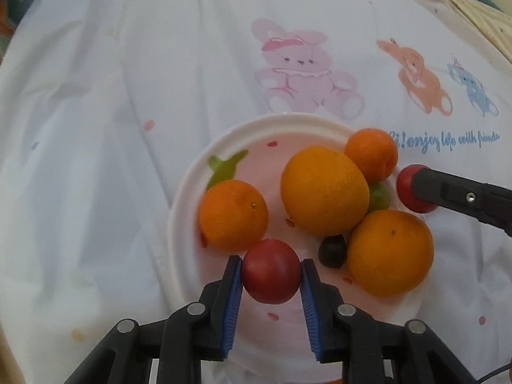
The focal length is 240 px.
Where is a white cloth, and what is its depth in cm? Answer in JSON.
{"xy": [130, 63], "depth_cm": 17.9}
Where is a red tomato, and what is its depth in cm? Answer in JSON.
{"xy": [271, 266], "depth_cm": 10.4}
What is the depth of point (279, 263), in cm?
10.5
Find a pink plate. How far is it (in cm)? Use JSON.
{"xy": [271, 342], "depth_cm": 13.5}
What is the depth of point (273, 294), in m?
0.103
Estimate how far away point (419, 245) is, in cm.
13.0
